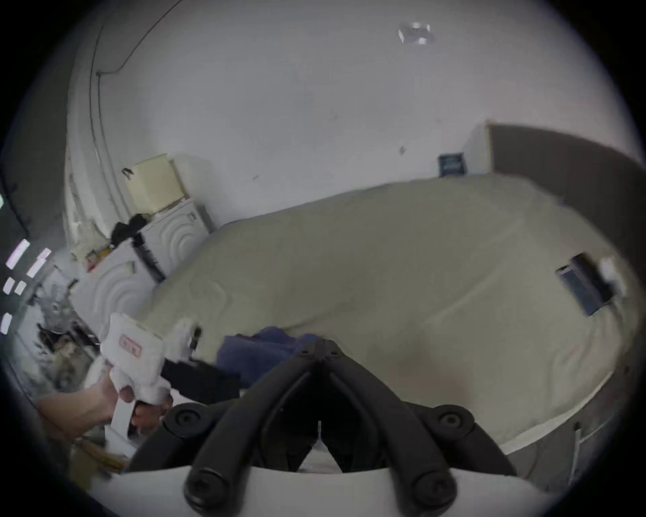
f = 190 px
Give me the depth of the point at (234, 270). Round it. Around 0.65 m.
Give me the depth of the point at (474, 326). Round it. Around 0.23 m.
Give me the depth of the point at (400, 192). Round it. Around 0.84 m.
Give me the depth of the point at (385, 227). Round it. Around 0.58 m.
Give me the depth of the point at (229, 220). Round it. Around 1.49 m.
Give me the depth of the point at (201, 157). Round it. Around 1.19 m.
